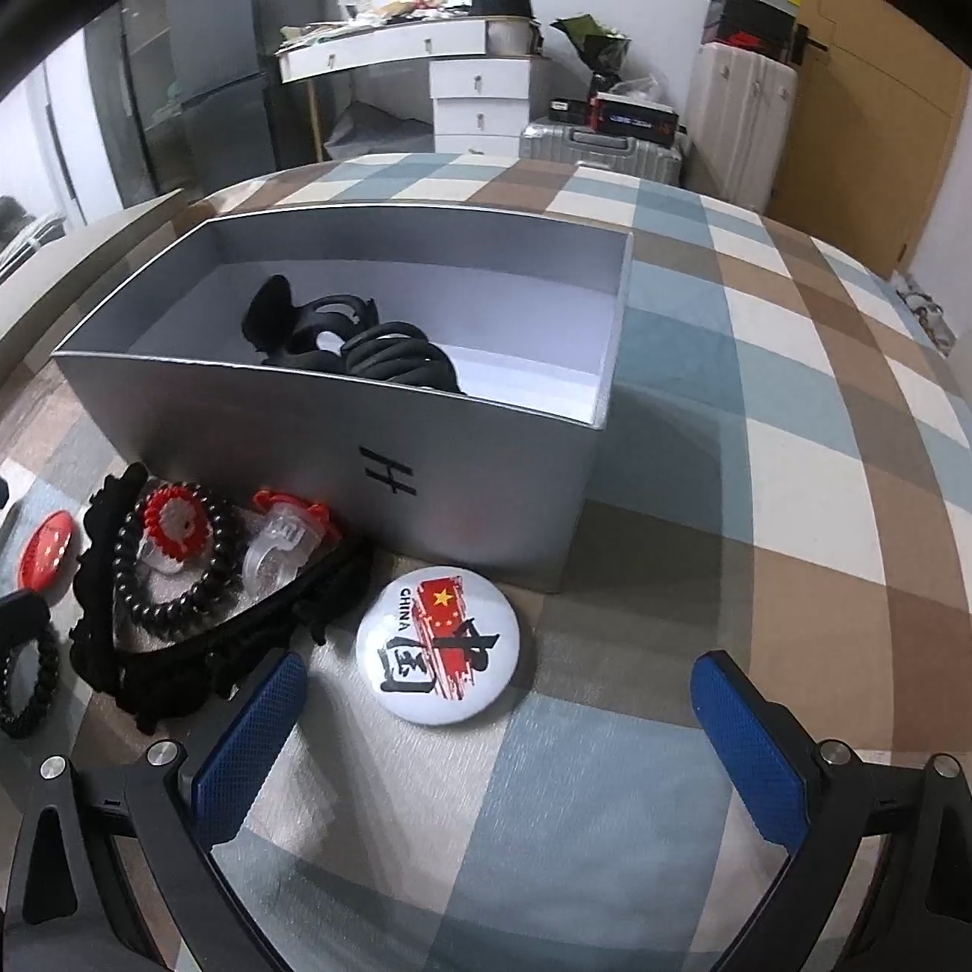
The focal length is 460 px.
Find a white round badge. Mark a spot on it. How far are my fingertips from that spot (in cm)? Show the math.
Where the fingertips would meet: pixel (505, 646), depth ~ 12.9 cm
White round badge: pixel (436, 642), depth ~ 11.1 cm
Forward = object depth - fingertip depth = 11.1 - 12.9 = -1.8 cm
Right of the fingertips ~ -1.7 cm
Down from the fingertips ~ -0.6 cm
Total distance = sqrt(forward**2 + right**2 + down**2) = sqrt((-1.8)**2 + (-1.7)**2 + (-0.6)**2) = 2.5 cm
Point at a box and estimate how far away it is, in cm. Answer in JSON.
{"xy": [478, 477], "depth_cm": 9.2}
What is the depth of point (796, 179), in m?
1.22
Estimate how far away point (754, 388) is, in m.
0.18
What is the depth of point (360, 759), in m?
0.10
